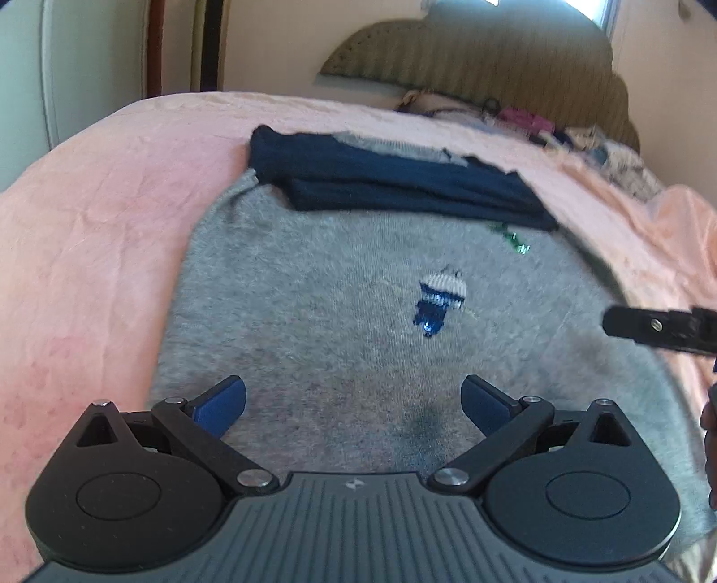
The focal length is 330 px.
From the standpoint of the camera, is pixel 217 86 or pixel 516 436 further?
pixel 217 86

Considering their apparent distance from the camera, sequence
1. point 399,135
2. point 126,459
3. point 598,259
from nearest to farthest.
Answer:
point 126,459 → point 598,259 → point 399,135

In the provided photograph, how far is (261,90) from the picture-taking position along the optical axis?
122.0cm

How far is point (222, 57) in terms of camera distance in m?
0.966

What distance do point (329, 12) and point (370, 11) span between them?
6.80 inches

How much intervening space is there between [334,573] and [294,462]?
98mm

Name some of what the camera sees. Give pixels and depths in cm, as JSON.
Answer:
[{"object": "pink bedsheet", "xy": [90, 233], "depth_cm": 20.3}, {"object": "small grey knit sweater", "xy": [341, 287], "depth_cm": 20.5}]

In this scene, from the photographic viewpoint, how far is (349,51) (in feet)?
3.693

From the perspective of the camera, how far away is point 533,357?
0.628 ft

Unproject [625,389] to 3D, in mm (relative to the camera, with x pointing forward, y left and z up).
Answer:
(180, -201, -67)

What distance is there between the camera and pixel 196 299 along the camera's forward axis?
177 millimetres

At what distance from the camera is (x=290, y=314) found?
18.4cm

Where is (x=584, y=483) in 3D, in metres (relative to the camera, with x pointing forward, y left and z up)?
(0.048, -0.046, -0.037)

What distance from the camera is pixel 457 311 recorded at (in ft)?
0.684

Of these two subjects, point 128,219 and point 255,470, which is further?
point 128,219

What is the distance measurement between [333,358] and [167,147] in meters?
0.352

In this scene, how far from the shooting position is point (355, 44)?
110.6 cm

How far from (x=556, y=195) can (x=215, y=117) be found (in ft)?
1.839
